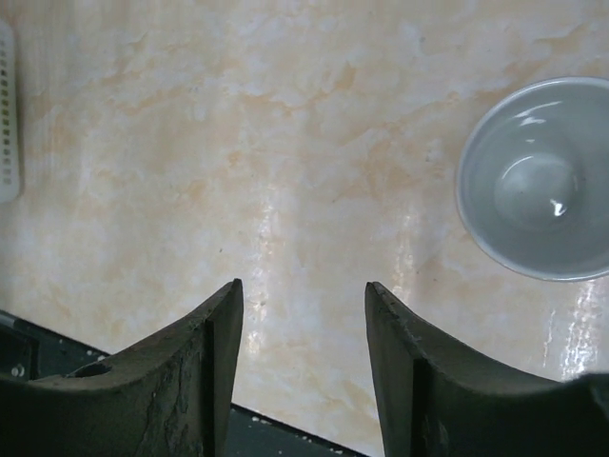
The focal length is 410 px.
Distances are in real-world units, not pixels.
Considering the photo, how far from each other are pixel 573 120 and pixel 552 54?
0.105m

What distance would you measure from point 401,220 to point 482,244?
4.74 inches

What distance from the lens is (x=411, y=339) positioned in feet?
0.297

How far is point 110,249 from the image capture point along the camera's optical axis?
413 mm

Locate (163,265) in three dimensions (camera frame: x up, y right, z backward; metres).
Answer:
(-0.034, -0.131, -0.385)

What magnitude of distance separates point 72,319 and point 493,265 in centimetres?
41.7

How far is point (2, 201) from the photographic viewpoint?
45.5cm

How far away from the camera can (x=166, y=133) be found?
378mm

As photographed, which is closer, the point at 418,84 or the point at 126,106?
the point at 418,84

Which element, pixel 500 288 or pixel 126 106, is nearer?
pixel 500 288

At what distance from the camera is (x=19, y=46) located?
0.464m

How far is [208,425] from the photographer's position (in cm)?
9.8

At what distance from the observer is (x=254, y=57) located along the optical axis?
0.337 metres

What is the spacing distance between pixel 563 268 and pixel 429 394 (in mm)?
126

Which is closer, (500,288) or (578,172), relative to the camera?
(578,172)

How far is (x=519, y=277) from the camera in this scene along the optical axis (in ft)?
0.850

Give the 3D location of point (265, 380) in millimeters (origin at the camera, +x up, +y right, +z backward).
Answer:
(-126, -32, -342)

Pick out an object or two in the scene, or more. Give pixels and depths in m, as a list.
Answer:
- grey-white mug (572, 176): 0.240 m
